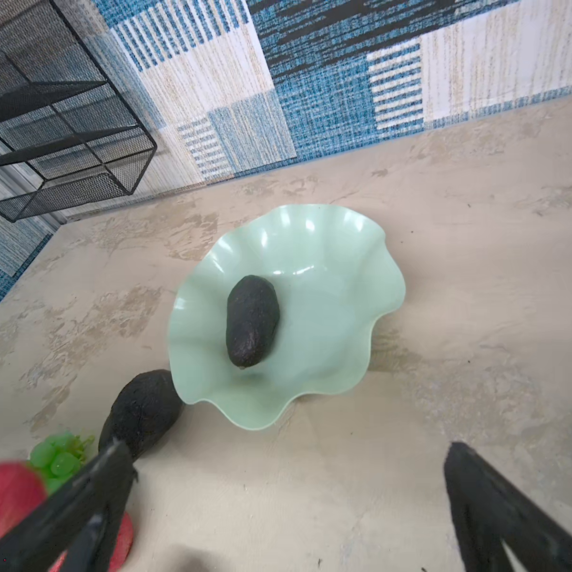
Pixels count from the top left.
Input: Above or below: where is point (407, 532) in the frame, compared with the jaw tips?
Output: below
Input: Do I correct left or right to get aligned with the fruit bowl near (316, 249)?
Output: right
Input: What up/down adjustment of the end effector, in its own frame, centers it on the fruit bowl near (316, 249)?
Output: 1.7 inches down
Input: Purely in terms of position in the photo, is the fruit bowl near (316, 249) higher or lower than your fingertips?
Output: higher
